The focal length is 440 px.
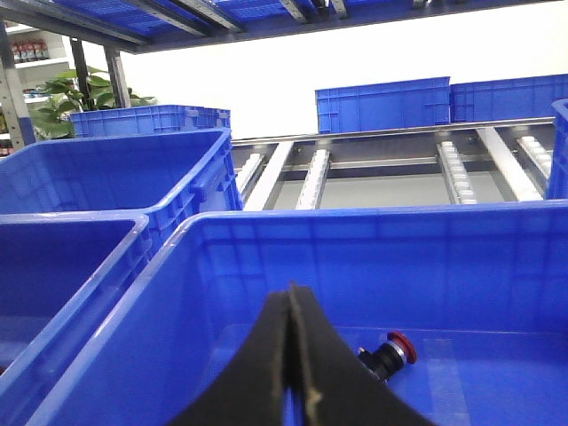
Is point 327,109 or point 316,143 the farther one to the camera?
point 327,109

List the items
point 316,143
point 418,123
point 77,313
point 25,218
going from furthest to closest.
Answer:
point 418,123, point 316,143, point 25,218, point 77,313

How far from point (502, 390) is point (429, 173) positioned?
0.716 meters

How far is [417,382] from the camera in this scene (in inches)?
17.77

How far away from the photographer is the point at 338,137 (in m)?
1.125

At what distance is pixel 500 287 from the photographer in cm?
46.7

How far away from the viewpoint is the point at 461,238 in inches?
17.60

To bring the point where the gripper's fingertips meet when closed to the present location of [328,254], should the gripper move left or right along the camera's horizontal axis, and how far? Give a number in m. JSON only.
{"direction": "right", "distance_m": 0.050}

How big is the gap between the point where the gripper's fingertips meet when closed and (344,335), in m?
0.427

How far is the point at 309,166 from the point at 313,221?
27.24 inches

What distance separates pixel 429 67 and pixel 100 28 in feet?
4.649

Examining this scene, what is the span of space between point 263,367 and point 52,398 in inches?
10.88

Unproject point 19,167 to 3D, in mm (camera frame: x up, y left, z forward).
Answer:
(68, 499, 840)

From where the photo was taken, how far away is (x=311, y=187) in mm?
934

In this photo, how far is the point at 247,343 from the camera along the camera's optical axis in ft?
0.283

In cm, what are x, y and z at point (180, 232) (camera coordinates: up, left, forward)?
(-3.3, 10.9, 47.3)

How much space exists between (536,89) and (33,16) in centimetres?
180.8

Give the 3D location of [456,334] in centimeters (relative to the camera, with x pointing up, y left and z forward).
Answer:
(-14.9, -19.9, 50.0)

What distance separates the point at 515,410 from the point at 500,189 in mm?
538

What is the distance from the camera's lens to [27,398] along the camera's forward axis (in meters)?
0.322

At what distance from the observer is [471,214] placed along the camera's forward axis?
434 millimetres

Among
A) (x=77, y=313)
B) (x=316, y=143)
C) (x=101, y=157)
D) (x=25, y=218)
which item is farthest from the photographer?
(x=316, y=143)

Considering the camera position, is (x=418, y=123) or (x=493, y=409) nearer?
(x=493, y=409)

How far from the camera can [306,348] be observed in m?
0.085

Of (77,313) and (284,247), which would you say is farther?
(284,247)

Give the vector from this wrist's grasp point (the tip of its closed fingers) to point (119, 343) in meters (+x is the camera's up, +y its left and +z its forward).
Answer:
(-0.080, 0.131, 0.233)

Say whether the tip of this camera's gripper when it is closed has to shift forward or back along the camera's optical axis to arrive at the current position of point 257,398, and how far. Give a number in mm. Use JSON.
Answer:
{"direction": "back", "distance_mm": 49}
